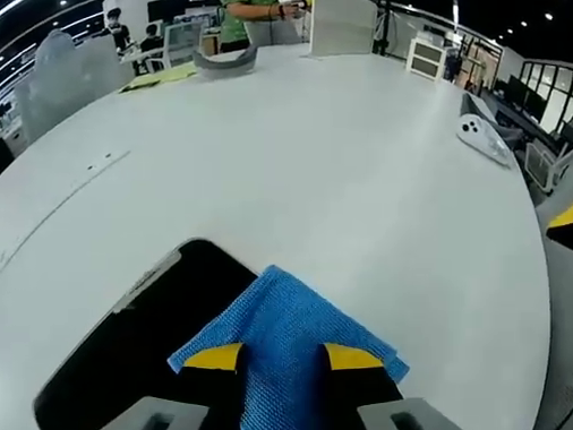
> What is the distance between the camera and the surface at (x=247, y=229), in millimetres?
191
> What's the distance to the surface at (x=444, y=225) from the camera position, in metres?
0.21
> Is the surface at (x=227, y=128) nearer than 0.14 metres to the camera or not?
no
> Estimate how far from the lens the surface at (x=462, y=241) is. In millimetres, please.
194
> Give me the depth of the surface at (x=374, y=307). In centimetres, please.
15
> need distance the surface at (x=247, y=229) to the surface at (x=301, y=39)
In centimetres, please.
170
